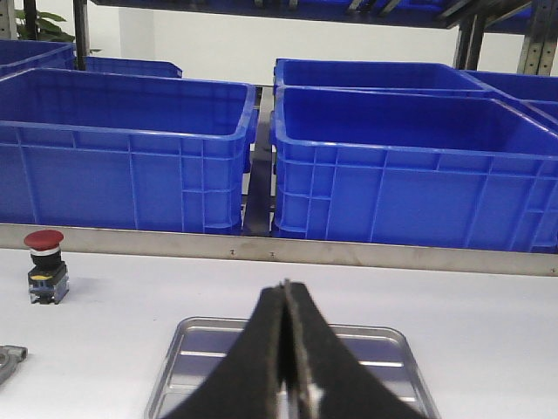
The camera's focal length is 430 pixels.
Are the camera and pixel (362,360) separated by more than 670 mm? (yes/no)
no
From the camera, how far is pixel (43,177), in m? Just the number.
0.559
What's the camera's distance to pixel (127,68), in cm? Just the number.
169.3
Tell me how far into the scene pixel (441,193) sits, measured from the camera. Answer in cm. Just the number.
54.9
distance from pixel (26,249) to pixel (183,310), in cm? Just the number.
27.0
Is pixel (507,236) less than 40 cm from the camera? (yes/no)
no
